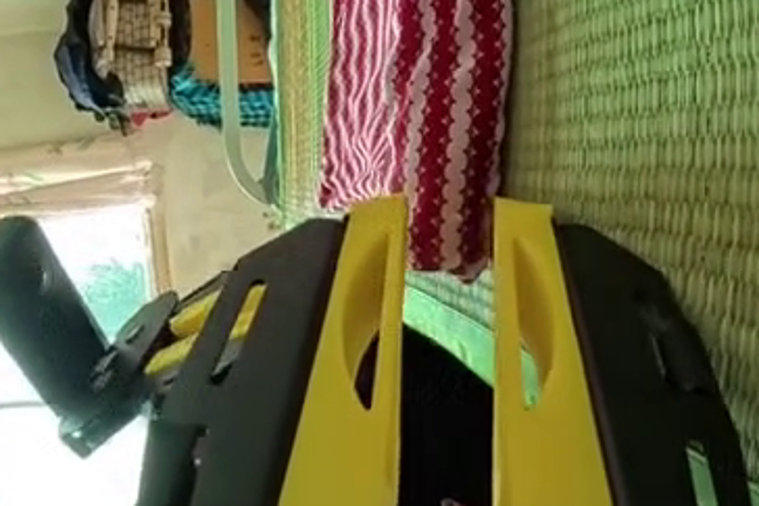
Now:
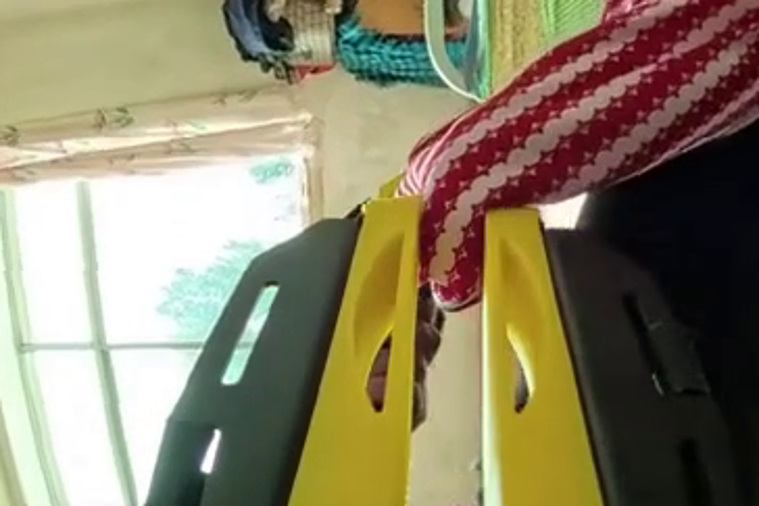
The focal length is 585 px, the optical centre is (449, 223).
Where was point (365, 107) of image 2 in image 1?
[207, 151]
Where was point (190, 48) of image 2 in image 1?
[26, 93]
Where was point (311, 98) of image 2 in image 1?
[151, 145]
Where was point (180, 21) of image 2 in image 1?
[15, 62]
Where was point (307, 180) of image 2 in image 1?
[149, 230]
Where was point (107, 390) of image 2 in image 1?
out of view
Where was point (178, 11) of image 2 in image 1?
[12, 52]
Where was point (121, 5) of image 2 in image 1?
out of view
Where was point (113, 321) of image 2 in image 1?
out of view
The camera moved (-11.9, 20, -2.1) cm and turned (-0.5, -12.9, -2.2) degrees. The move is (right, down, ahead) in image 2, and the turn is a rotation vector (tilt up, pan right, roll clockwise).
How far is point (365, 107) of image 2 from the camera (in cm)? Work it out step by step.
Same point in image 1: (207, 151)
Lens distortion: too large to triangulate
Depth by eye ≈ 319.1 cm
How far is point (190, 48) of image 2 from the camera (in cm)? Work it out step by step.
Same point in image 1: (26, 93)
Lens distortion: too large to triangulate
Depth by eye ≈ 303.0 cm
